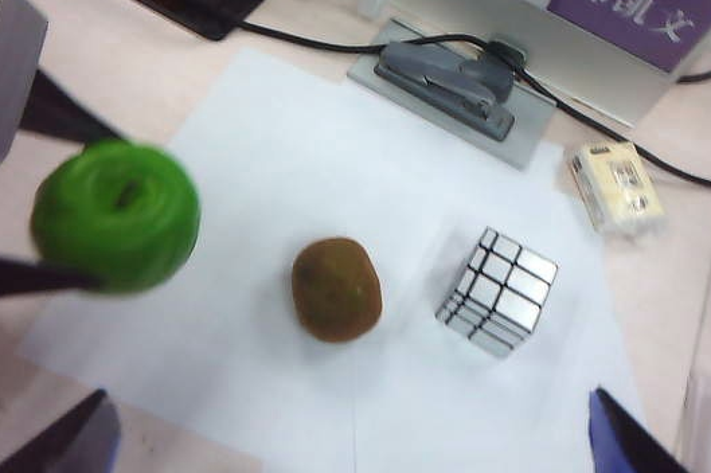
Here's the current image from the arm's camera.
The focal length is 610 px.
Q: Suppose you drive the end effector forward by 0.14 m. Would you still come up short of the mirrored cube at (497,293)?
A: Yes
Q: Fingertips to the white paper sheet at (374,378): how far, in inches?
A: 13.6 in
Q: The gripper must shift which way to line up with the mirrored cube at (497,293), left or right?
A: Right
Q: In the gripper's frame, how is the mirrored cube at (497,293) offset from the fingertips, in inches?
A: 2.5 in right / 8.2 in down / 9.5 in forward
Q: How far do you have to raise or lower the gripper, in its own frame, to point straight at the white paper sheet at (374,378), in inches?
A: 10.5 in down
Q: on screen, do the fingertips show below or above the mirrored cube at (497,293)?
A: Below
